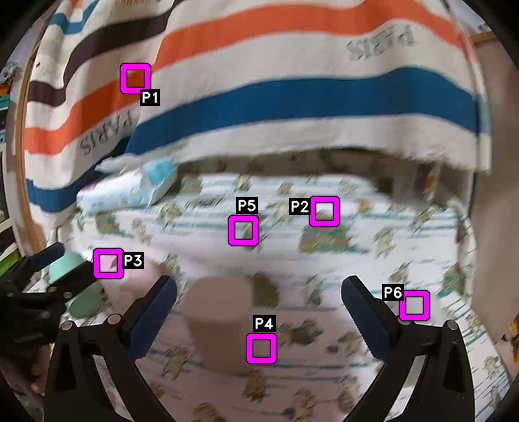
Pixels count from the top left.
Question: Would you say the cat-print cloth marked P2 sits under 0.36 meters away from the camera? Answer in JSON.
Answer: {"value": true}

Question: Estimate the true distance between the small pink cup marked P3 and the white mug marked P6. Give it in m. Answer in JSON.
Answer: {"value_m": 0.478}

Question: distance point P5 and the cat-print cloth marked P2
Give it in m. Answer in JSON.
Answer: {"value_m": 0.113}

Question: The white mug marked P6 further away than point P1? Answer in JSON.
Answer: {"value": false}

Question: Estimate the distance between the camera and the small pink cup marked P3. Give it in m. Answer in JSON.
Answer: {"value_m": 0.285}

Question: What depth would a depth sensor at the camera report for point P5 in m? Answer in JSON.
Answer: {"value_m": 0.272}

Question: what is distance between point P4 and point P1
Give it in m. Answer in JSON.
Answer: {"value_m": 0.495}

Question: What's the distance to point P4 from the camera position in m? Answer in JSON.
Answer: {"value_m": 0.212}

